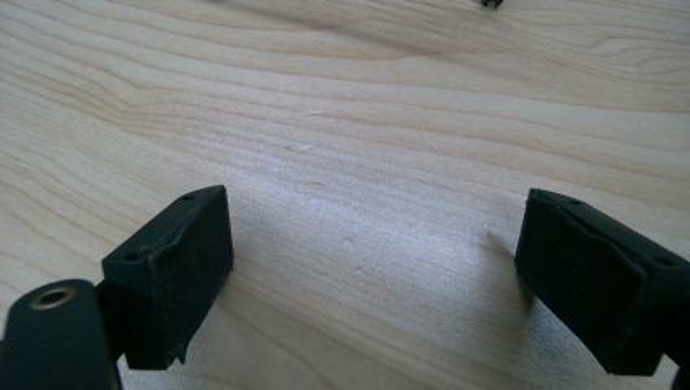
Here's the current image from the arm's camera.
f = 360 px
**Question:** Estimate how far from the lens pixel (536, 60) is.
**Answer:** 13.6 centimetres

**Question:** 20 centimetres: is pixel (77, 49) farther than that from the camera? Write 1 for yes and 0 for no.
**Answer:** 0

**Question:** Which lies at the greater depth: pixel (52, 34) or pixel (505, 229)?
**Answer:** pixel (52, 34)

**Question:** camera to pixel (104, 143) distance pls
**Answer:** 12.0 centimetres

